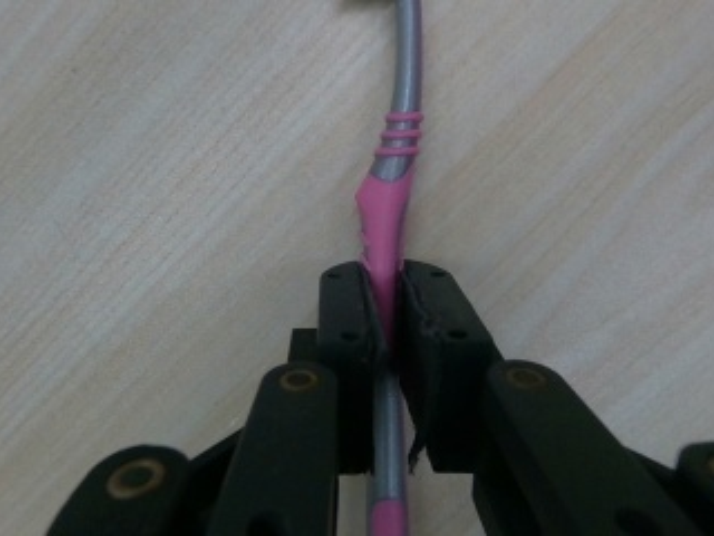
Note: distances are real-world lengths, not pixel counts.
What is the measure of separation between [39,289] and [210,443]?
54mm

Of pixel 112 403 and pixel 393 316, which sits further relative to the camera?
pixel 112 403

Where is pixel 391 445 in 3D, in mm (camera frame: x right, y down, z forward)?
(6, 32, 88)

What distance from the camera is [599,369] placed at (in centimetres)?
11.3

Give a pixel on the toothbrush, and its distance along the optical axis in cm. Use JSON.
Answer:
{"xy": [384, 224], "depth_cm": 9.2}

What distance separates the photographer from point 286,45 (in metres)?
0.105

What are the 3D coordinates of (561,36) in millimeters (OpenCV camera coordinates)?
(44, -50, 105)

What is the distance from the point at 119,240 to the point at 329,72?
2.40 inches

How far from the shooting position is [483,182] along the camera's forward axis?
10.9 cm

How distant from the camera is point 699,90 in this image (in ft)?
0.349

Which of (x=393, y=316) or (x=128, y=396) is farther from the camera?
(x=128, y=396)

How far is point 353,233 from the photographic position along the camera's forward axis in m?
0.108

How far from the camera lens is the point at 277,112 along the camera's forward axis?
10.7cm

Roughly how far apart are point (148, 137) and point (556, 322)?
10.2 centimetres

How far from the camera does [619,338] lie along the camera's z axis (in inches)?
4.42

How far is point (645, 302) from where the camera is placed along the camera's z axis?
0.366ft

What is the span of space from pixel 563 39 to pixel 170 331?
4.31 inches
